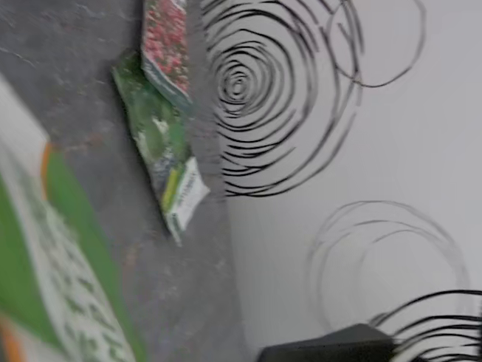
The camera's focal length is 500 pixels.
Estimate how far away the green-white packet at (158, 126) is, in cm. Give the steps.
Physical size ~ 17.6 cm
Edge pixels: (129, 51), (192, 214)
Size in the image = sqrt((192 - 129)**2 + (214 - 51)**2) = 175 px
Distance from the camera = focal length * physical size / size in the image = 500 * 17.6 / 175 = 50.3 cm
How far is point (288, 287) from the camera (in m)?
0.683
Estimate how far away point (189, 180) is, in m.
0.545
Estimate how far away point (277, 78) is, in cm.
68.4
